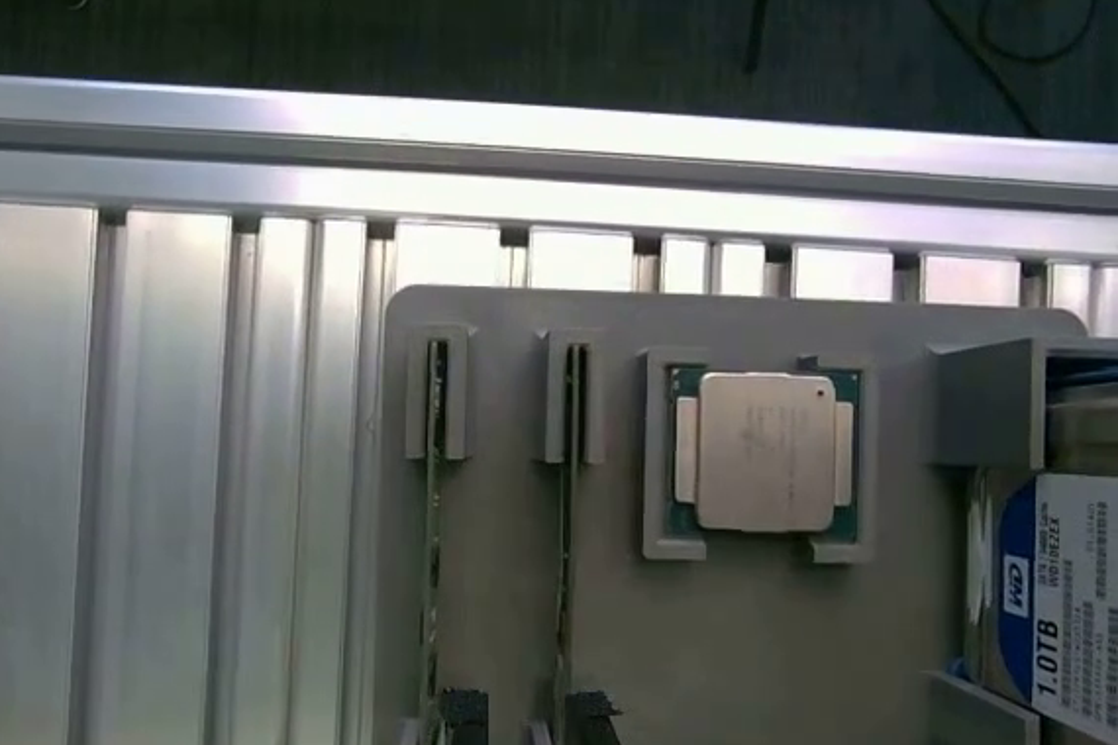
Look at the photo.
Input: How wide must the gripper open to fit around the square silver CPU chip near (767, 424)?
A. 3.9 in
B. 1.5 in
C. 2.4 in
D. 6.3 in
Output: B. 1.5 in
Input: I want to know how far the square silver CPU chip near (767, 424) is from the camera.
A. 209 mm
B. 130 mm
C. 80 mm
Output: A. 209 mm
